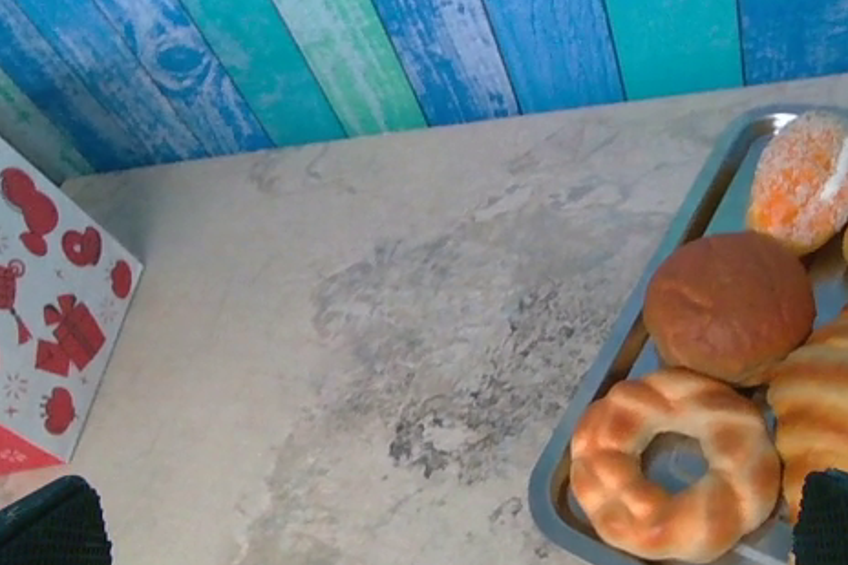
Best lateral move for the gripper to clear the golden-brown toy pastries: left.
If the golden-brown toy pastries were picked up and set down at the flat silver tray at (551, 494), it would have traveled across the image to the left.
